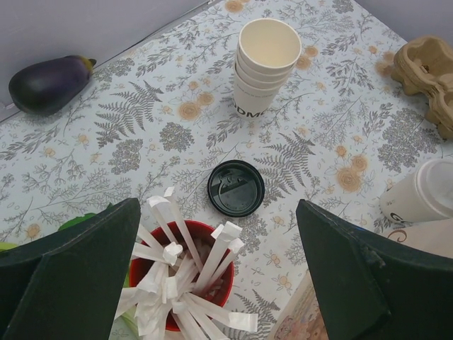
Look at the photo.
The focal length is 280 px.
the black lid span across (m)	0.092
